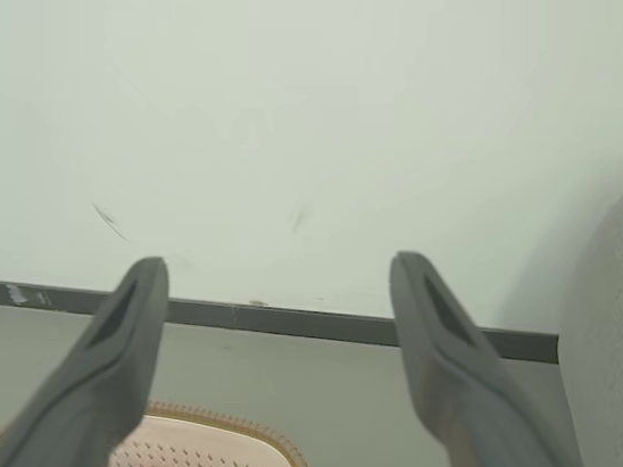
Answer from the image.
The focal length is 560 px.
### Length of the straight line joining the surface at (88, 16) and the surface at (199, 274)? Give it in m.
Approximately 0.332 metres.

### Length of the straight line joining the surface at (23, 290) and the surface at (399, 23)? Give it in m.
Approximately 0.644 metres.

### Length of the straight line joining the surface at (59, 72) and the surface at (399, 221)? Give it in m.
Approximately 0.398 metres.

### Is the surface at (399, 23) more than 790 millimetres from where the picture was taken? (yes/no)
no

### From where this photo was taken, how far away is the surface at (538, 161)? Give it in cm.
About 55.0 centimetres from the camera.

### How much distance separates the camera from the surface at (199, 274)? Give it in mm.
Looks like 720 millimetres.

